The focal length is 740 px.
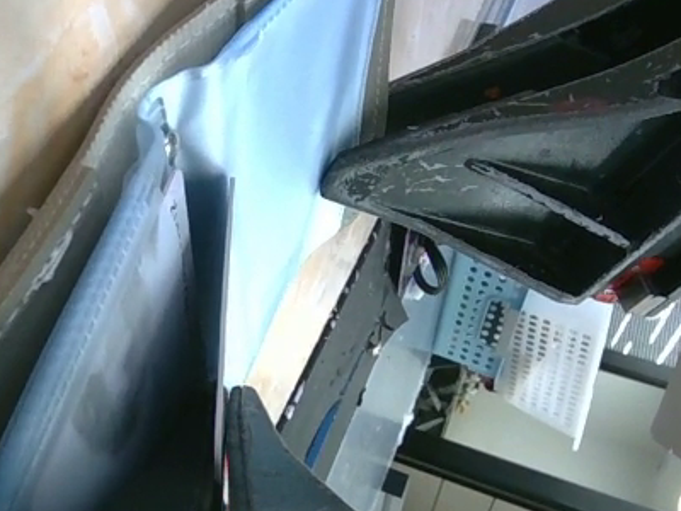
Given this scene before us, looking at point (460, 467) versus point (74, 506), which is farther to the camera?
point (460, 467)

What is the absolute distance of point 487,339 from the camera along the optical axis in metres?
0.873

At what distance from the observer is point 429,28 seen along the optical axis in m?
0.329

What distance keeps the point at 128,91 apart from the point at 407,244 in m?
0.287

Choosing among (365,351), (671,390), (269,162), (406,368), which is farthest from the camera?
(671,390)

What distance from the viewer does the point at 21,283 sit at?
0.258 ft

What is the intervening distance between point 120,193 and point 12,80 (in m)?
0.020

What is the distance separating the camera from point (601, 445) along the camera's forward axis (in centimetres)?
506.3

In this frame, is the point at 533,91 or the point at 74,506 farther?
the point at 533,91

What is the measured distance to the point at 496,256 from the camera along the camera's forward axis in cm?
20.9

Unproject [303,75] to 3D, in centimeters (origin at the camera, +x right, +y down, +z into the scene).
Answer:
(-0.8, -3.5, 14.9)

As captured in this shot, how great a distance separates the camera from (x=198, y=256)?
0.378 ft

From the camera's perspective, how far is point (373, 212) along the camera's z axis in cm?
19.8

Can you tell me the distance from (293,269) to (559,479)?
502.3cm

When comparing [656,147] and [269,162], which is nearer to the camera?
[269,162]

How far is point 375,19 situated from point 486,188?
0.167 ft

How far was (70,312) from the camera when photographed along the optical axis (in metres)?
0.081

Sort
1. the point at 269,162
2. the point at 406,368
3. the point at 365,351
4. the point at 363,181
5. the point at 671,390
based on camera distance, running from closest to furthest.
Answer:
the point at 269,162
the point at 363,181
the point at 365,351
the point at 406,368
the point at 671,390

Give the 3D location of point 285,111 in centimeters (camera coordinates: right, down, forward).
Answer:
(-1.1, -2.8, 14.6)

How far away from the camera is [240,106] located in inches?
4.89

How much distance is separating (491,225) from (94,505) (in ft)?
0.490

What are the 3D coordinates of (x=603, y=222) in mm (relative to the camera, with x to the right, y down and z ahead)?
(67, -8, 203)

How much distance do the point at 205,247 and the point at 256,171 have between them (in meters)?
0.029
